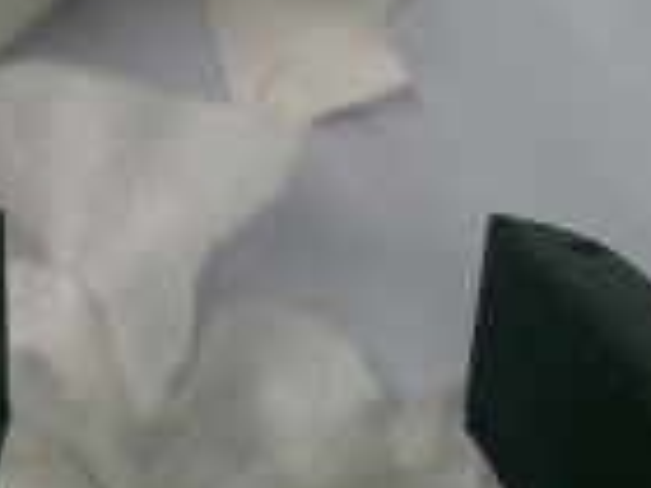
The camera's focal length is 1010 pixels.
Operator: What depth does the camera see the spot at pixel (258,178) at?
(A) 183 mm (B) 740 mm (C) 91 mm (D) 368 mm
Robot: A
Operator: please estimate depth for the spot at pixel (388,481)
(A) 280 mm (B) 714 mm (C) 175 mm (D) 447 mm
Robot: C
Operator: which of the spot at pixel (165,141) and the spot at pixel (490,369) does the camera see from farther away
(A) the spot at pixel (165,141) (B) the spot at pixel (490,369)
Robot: A
